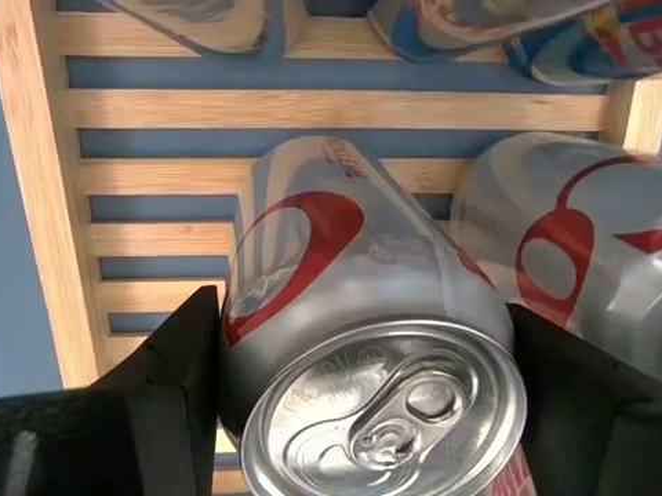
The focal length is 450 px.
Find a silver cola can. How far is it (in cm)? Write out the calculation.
Location: (375, 401)
Endpoints: (224, 316), (506, 316)
Apparent size = 506 − 224 = 282 px
Physical size ≈ 5.2 cm
Distance = focal length × physical size ÷ apparent size = 450 × 5.2 ÷ 282 = 8.3 cm
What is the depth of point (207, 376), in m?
0.075
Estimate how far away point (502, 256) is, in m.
0.128
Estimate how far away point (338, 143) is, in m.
0.160
